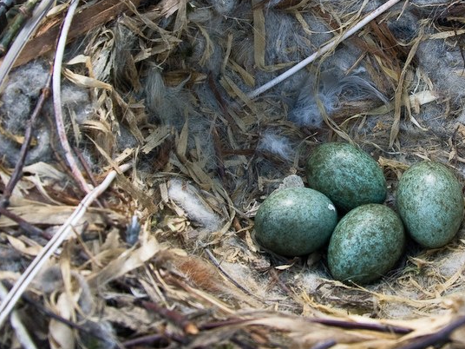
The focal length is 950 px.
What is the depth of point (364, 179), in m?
0.414
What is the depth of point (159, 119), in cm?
39.8
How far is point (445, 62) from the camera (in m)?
0.416
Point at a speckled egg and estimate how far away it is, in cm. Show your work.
Location: (429, 203)
Edges: (424, 161), (436, 246)
Span in pixels = √((436 - 424)² + (246 - 161)²) = 86 px
Actual span ≈ 3.5 cm
Depth = focal length · actual span / span in pixels = 950 · 3.5 / 86 = 38.7 cm
